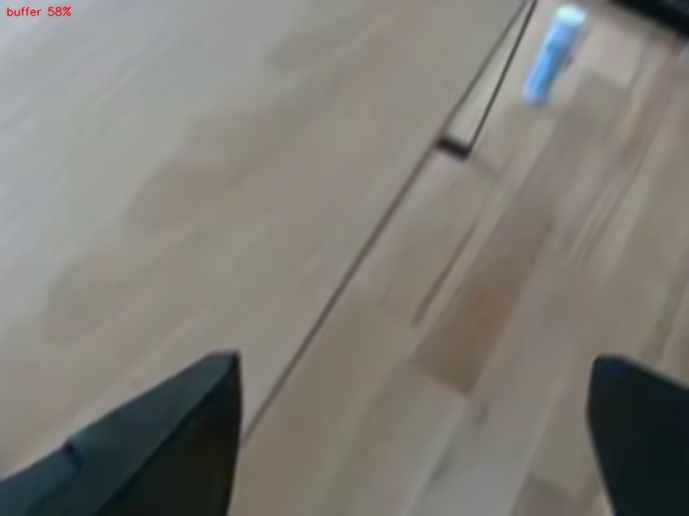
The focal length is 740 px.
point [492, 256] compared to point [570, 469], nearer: Point [570, 469].
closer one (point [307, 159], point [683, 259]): Point [307, 159].
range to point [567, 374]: 410 millimetres.
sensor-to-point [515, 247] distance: 451 millimetres.
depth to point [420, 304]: 423 millimetres.
